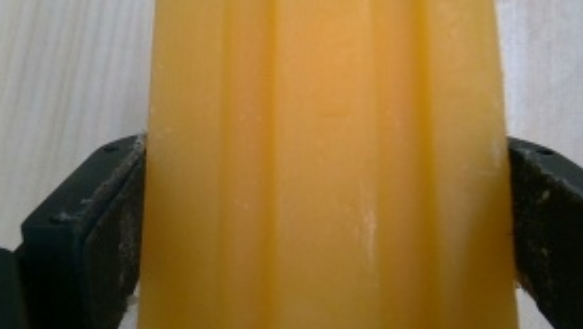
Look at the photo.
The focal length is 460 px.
Operator: Where in the image can you see the orange block?
Robot: column 323, row 177
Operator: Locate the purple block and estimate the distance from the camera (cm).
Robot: I can't tell, because I don't see any purple block.
